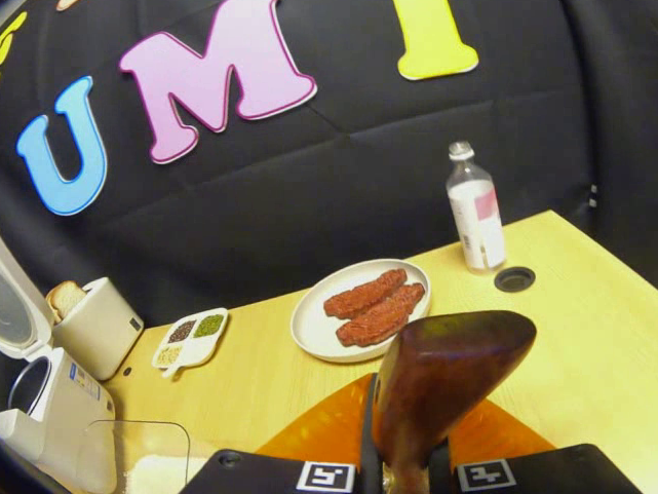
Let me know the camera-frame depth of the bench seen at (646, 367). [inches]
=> 7
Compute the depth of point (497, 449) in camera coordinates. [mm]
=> 69
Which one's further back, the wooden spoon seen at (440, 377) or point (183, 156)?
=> point (183, 156)
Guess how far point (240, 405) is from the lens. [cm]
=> 37
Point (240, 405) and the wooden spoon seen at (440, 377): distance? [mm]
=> 400
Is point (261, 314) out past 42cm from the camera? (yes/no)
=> Yes
